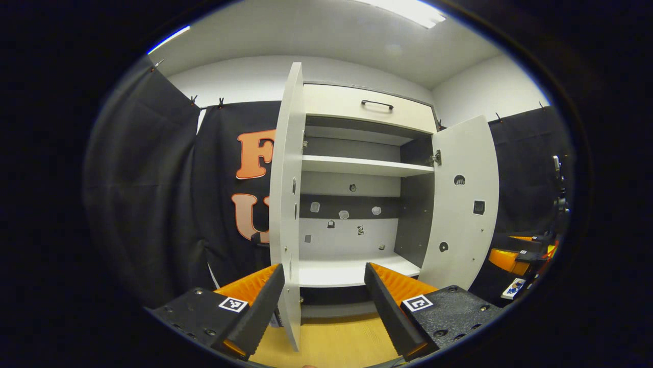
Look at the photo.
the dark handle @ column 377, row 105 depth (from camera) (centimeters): 24
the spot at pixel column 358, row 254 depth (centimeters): 35
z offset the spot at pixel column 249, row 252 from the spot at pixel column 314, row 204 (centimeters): 6
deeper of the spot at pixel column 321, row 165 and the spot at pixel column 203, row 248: spot at pixel column 203, row 248
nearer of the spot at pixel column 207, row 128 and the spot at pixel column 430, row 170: spot at pixel column 430, row 170
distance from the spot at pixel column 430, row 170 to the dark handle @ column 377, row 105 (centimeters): 16
